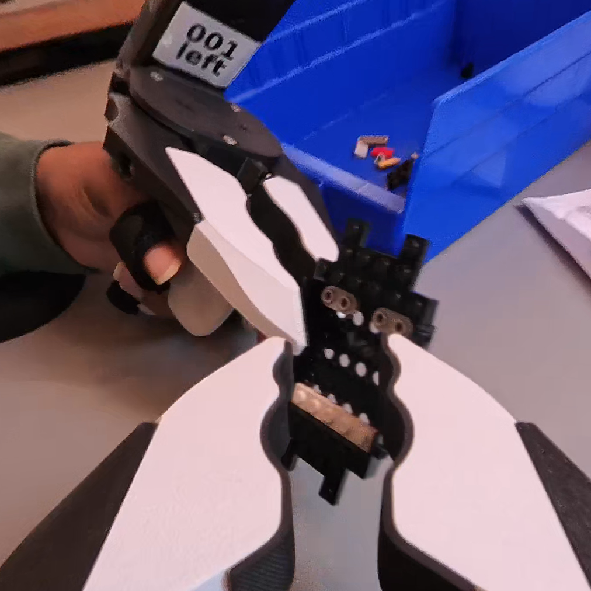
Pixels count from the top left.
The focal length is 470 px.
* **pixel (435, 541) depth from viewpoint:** 0.064 meters
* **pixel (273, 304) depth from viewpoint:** 0.165 meters
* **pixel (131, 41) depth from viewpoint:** 0.243 meters
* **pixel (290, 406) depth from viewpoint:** 0.162 meters
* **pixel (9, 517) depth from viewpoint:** 0.211 meters
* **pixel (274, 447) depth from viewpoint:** 0.095 meters
